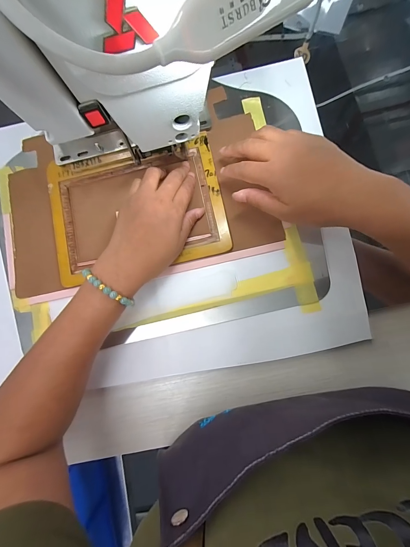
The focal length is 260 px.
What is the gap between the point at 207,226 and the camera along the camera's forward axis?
334 millimetres

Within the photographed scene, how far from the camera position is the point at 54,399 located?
24.5cm

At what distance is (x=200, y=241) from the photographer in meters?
0.330

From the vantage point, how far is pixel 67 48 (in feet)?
0.393

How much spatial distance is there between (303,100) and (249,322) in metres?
0.307

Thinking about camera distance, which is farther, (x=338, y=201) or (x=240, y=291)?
(x=240, y=291)

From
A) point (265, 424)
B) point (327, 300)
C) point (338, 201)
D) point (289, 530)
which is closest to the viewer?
point (289, 530)

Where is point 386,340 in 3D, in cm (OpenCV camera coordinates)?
(22.3, 8.2, 31.4)

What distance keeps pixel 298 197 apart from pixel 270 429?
20.3cm

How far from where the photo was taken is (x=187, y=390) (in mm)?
324

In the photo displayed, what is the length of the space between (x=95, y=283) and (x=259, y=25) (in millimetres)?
234

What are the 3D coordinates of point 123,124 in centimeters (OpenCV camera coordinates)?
(-7.3, -13.3, 22.8)

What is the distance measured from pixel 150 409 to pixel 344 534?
22.9 cm

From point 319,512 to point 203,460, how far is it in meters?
0.084

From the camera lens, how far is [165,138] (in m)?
0.257

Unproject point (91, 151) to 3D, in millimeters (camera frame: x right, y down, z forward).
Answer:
(-153, -165, 345)

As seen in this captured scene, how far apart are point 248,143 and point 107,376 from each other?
0.316m

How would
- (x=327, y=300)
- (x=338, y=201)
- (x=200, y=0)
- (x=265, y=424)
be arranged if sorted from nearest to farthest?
(x=200, y=0), (x=265, y=424), (x=338, y=201), (x=327, y=300)

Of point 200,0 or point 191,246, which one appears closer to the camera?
point 200,0

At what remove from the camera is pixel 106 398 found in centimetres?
33.2

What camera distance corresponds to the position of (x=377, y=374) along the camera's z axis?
30.4 centimetres

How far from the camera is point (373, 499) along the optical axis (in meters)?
0.163
